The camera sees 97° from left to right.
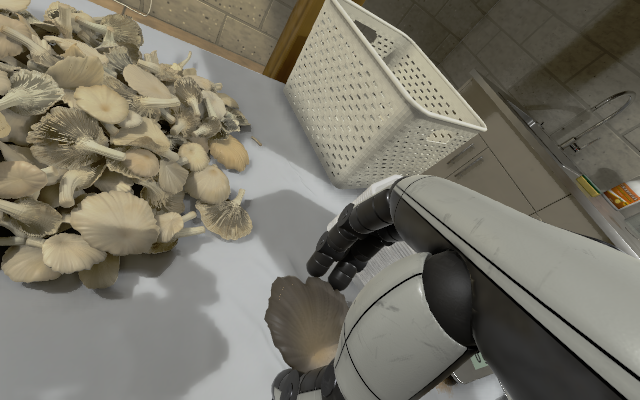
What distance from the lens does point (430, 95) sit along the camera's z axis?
636 millimetres

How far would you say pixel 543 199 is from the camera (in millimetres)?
1227

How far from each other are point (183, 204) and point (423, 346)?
1.023ft

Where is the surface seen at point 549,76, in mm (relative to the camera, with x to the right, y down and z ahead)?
(1448, -779, 1787)

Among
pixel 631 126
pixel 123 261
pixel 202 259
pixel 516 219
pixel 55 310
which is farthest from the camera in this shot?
pixel 631 126

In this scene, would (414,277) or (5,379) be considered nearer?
(414,277)

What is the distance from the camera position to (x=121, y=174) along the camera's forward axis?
272mm

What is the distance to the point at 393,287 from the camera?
101mm

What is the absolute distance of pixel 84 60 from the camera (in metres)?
0.251

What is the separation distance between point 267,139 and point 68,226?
12.12 inches

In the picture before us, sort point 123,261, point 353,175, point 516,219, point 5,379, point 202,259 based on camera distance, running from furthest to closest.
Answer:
1. point 353,175
2. point 202,259
3. point 123,261
4. point 5,379
5. point 516,219

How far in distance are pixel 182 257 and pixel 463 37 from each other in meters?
2.793

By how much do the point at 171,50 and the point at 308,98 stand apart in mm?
249

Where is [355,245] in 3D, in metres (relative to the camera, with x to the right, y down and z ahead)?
(0.031, 0.040, 0.251)

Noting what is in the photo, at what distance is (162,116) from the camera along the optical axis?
0.326 meters

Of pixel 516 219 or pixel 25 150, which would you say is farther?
pixel 25 150

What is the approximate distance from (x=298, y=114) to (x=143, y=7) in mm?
1823

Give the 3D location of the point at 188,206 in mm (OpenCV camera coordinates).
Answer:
(-158, 8, 341)

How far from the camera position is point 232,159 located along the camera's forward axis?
1.300 feet

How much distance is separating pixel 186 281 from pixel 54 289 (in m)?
0.101

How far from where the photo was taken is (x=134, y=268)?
0.273 m

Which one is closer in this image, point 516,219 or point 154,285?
point 516,219

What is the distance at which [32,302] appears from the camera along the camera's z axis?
222mm
